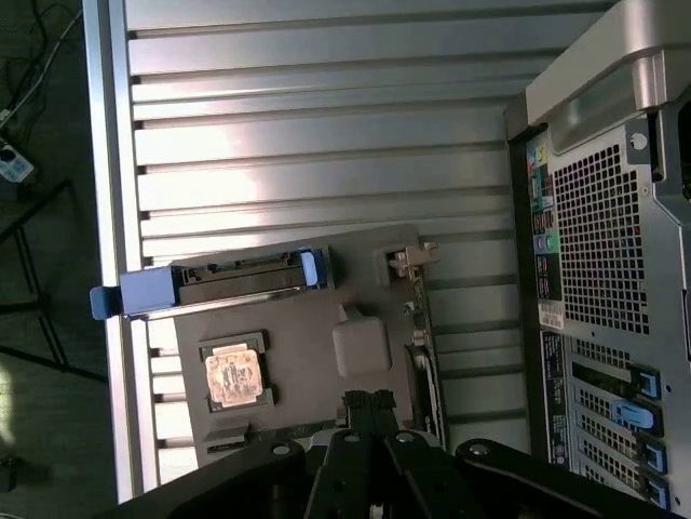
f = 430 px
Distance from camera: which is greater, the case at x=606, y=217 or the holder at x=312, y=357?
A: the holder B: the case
A: the holder
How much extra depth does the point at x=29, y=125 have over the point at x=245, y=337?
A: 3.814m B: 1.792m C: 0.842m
C: 0.842m
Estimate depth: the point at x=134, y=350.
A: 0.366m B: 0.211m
A: 0.366m
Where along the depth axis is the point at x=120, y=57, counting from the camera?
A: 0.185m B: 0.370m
B: 0.370m
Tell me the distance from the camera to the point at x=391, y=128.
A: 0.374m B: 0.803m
A: 0.374m
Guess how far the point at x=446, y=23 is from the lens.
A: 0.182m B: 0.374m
B: 0.374m
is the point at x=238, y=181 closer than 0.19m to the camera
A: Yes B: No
B: No
